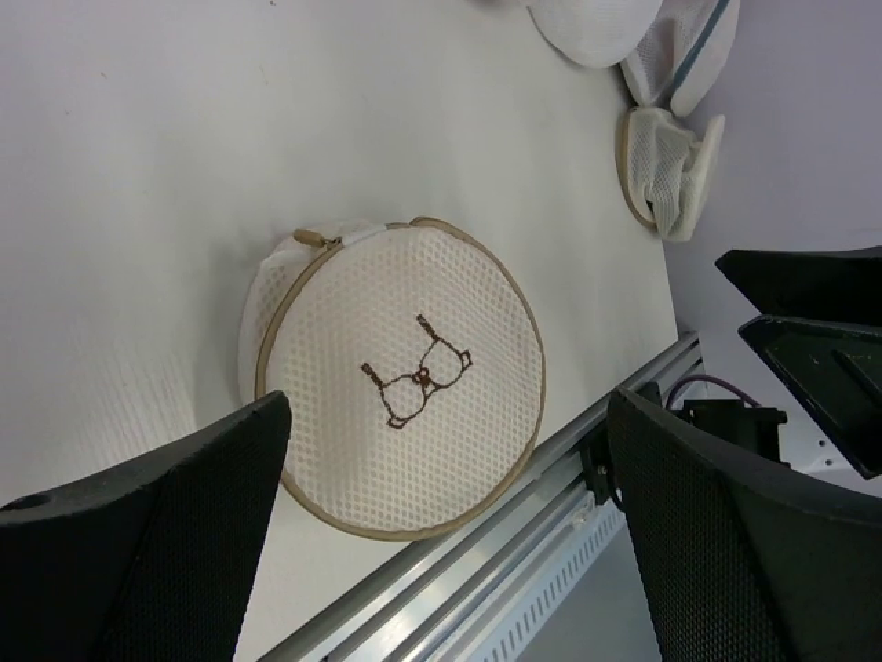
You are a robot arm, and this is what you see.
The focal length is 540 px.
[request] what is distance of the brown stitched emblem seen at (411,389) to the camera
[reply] 27.3 cm
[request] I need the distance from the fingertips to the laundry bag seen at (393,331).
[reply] 12.5 cm
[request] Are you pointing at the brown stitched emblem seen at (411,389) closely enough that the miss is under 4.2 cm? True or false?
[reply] false
